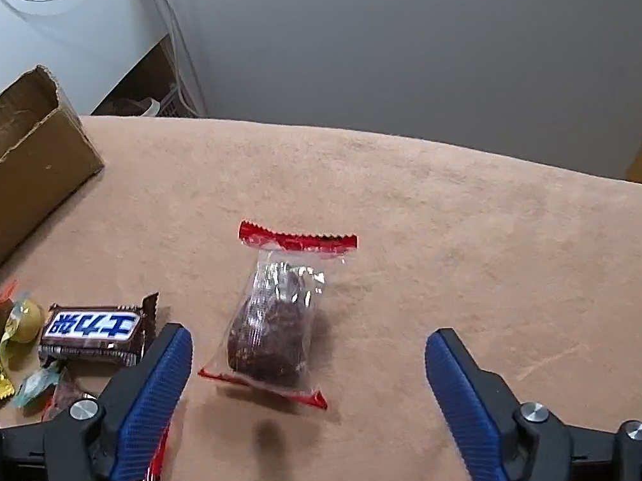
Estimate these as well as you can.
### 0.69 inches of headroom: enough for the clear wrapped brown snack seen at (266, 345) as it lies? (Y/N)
N

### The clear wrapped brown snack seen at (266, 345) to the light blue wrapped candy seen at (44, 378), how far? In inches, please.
5.4

